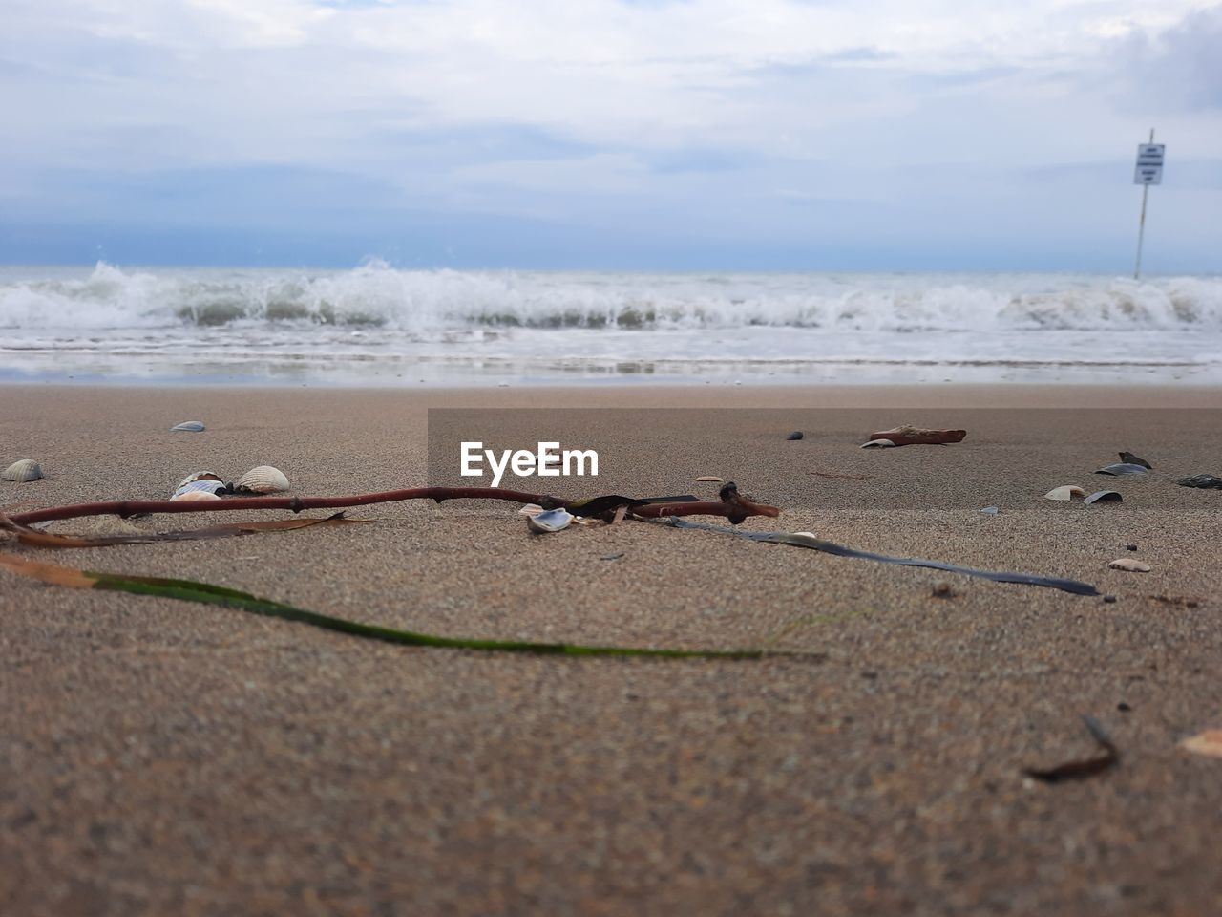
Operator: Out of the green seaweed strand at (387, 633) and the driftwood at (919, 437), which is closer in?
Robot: green seaweed strand
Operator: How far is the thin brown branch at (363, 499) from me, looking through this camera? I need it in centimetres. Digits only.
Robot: 77.8
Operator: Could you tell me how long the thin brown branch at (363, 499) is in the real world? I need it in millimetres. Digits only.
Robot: 397
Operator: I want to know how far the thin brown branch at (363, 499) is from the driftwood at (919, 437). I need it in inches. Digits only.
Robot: 20.9
